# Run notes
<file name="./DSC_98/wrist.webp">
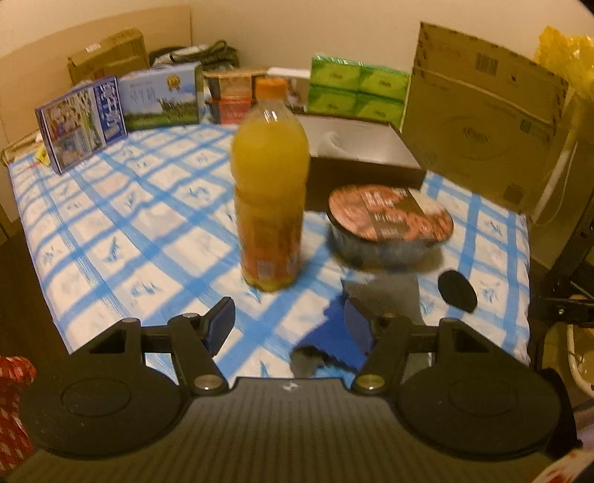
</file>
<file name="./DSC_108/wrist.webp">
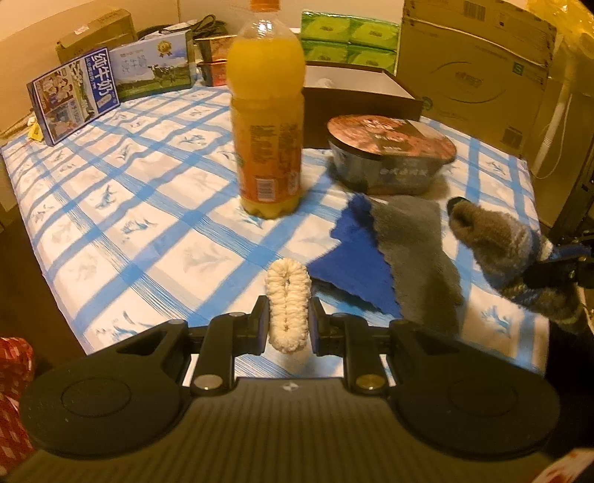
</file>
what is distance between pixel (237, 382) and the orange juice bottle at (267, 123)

0.271 m

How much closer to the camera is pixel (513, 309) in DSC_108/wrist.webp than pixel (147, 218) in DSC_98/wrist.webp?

0.225 m

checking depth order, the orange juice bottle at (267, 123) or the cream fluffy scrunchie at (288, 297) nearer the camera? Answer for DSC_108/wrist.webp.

the cream fluffy scrunchie

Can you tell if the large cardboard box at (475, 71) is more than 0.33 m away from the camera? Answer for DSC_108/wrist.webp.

yes

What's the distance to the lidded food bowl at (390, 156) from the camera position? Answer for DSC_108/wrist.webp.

0.341 m

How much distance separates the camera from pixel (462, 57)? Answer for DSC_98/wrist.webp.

0.458 m

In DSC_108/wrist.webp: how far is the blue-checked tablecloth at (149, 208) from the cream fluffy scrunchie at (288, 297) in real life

0.317 m

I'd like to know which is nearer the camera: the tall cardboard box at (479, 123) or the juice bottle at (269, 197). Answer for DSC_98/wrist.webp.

the juice bottle

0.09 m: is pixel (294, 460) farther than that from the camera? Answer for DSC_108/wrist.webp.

no

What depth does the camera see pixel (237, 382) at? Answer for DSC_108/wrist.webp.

0.062 m

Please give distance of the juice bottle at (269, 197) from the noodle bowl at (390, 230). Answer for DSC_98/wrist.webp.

0.184 m

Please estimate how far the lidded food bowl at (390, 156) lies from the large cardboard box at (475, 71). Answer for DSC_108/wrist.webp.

0.467 m

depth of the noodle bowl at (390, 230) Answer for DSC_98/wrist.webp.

0.374 m

